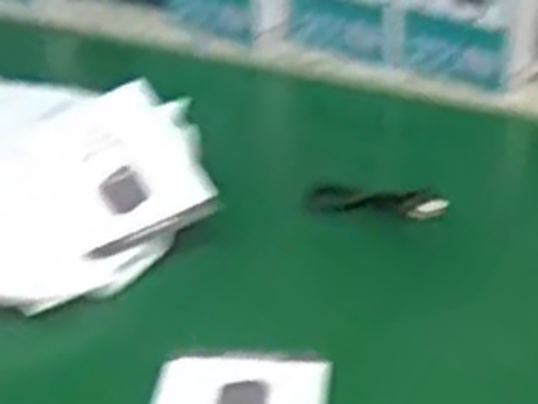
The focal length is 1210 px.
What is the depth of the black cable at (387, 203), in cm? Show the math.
Edges: (306, 198), (449, 207)
Actual size ≈ 7.9 cm
Size in the image = sqrt((449 - 306)^2 + (207 - 198)^2) = 143 px
Depth = focal length * actual size / size in the image = 1210 * 7.9 / 143 = 66.8 cm
